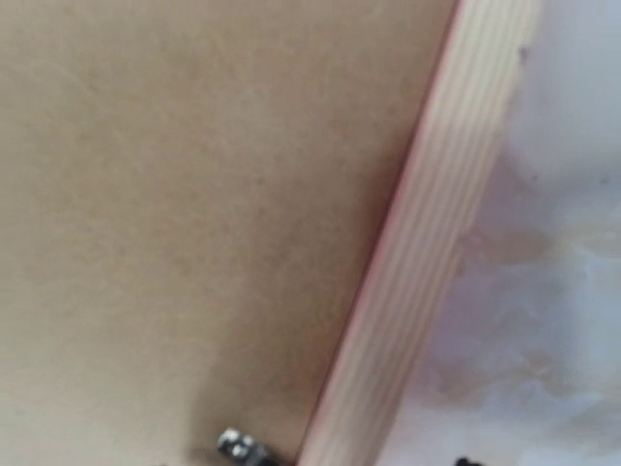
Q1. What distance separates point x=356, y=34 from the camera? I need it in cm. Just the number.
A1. 9.7

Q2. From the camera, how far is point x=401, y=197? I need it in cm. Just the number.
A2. 9.7

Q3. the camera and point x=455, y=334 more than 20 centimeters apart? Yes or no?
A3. No.

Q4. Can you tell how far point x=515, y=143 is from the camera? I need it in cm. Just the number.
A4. 9.8

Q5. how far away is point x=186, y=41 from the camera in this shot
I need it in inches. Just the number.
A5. 4.0

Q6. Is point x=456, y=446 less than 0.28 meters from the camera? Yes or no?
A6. Yes.

